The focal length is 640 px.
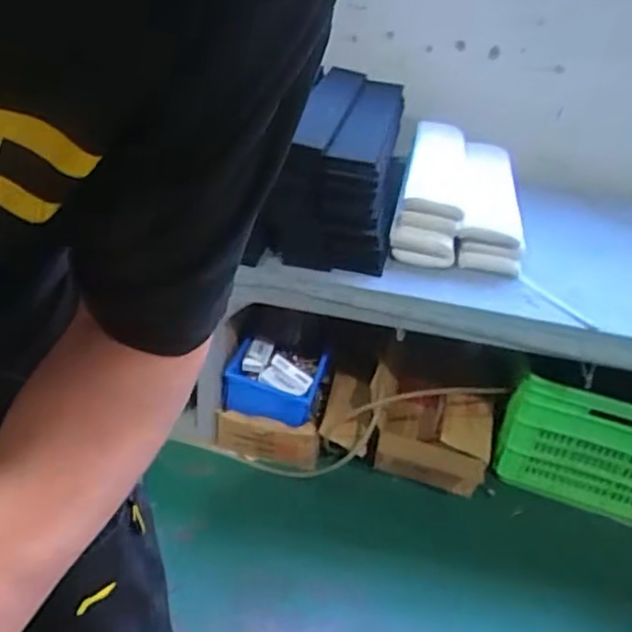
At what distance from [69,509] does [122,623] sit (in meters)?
0.372

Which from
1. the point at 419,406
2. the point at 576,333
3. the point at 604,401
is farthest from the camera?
the point at 419,406

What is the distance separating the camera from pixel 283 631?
3.978 feet

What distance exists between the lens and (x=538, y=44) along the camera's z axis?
1.606m

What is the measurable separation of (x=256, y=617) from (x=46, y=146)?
1138 mm

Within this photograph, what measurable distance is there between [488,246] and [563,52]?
645 mm

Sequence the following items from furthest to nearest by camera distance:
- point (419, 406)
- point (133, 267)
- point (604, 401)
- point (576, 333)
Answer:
1. point (419, 406)
2. point (604, 401)
3. point (576, 333)
4. point (133, 267)

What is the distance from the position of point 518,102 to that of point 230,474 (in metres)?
1.194

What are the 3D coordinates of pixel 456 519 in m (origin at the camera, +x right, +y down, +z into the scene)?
(0.357, 0.516, 1.622)

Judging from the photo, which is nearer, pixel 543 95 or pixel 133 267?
pixel 133 267

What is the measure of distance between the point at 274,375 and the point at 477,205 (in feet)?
1.991

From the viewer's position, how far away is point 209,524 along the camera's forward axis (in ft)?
4.433

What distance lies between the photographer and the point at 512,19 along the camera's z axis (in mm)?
1597

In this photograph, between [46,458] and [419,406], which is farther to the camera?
[419,406]

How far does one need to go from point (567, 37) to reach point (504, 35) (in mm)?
152

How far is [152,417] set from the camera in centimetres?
34.0

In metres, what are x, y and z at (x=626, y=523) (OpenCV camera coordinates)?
(0.755, 0.506, 1.556)

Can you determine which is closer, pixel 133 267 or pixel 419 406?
pixel 133 267

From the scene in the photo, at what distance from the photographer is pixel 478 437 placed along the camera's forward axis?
155.0cm

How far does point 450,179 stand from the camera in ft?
5.041

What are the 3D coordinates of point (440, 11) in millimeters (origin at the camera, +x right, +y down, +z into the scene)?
(326, -795, 1668)

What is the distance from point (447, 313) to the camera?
1.259 metres

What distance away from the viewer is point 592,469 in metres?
1.615
